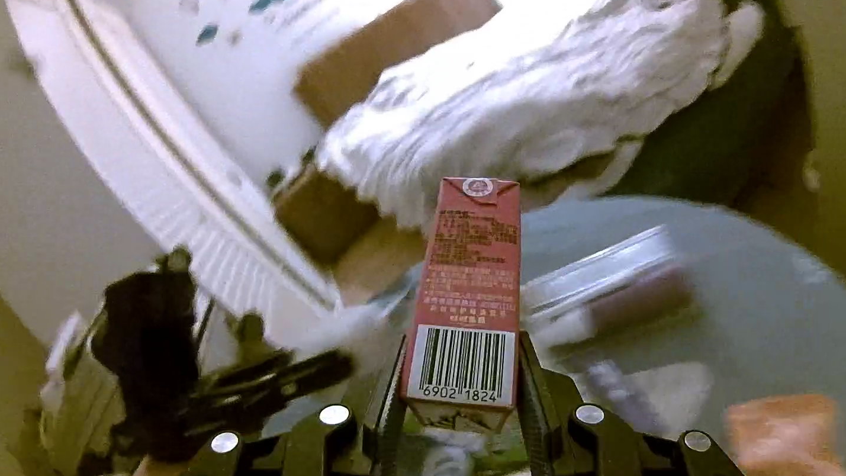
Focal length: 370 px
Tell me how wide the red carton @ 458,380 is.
about 3.1 cm
